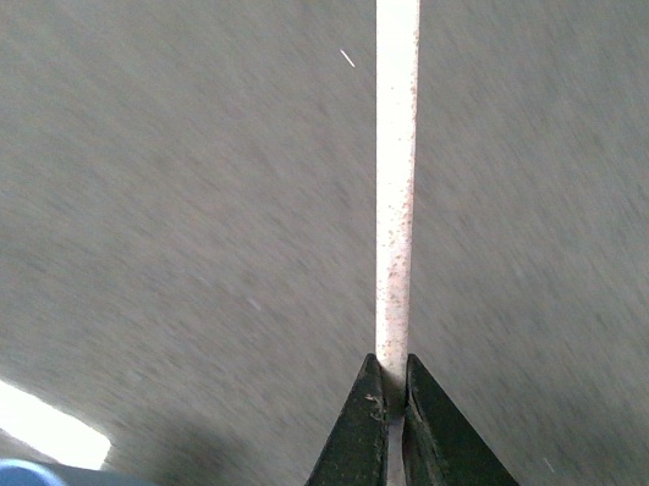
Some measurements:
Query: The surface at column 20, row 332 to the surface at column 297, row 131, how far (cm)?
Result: 25 cm
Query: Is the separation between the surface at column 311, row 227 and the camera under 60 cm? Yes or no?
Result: yes
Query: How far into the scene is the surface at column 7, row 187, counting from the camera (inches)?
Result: 17 in
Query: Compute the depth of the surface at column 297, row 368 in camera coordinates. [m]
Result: 0.28 m
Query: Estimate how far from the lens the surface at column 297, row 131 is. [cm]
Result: 37 cm
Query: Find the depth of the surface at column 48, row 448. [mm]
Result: 307 mm
